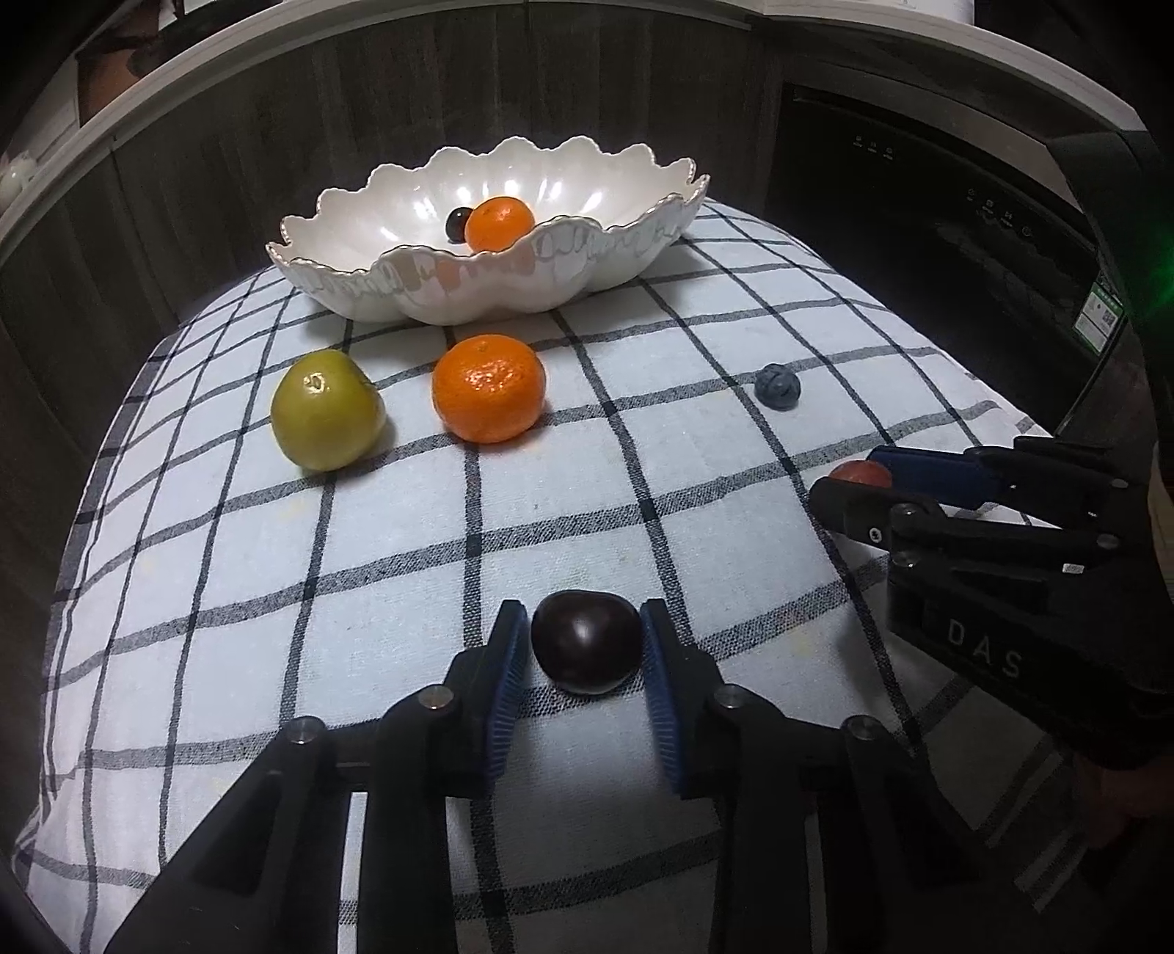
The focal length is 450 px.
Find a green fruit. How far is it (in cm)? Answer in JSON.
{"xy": [328, 415], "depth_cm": 14.3}
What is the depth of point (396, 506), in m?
0.156
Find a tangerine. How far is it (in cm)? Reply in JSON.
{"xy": [491, 379], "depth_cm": 15.4}
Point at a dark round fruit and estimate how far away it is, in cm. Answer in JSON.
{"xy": [585, 637], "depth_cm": 10.5}
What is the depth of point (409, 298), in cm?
17.4
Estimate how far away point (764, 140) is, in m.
0.524
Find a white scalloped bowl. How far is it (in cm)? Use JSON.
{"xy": [417, 269], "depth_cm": 15.7}
